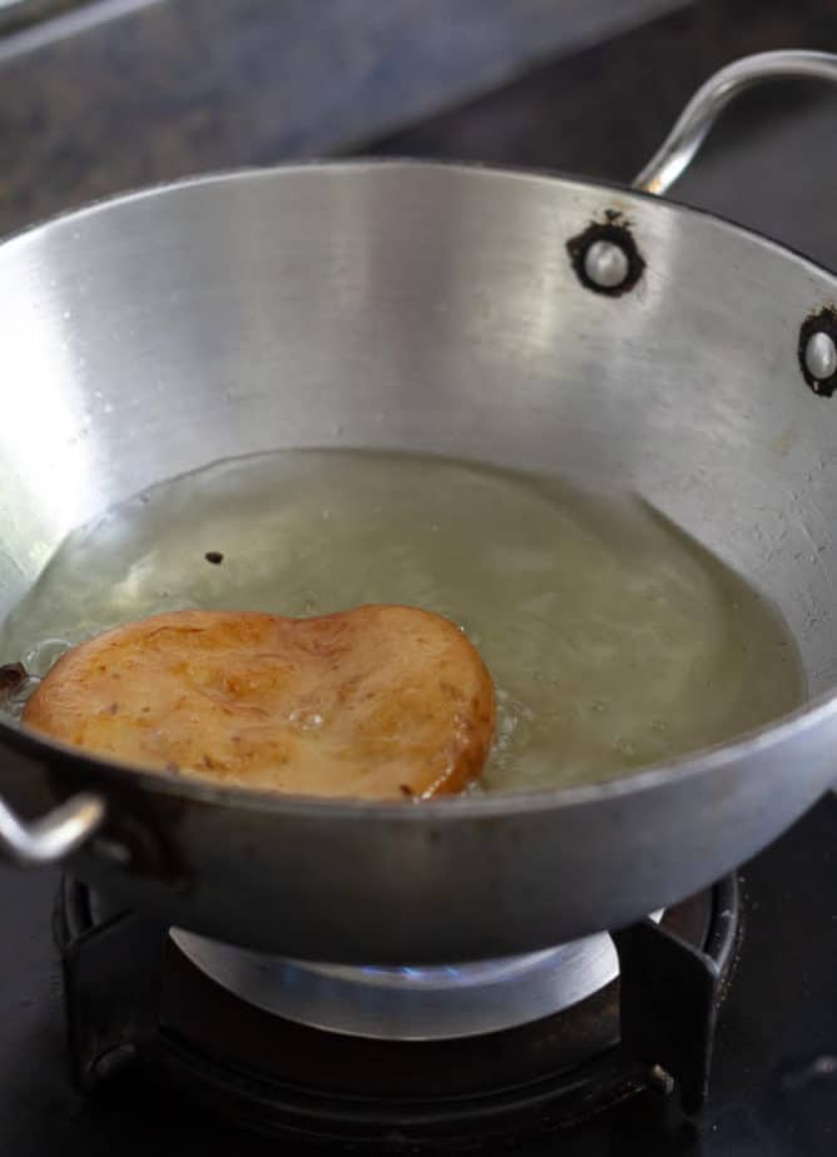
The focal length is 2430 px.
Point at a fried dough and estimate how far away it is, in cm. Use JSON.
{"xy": [280, 700], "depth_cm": 56.7}
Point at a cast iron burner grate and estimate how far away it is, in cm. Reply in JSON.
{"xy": [396, 1073], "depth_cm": 53.8}
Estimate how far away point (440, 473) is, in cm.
70.1
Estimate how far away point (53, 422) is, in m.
0.673
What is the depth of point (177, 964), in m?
0.557
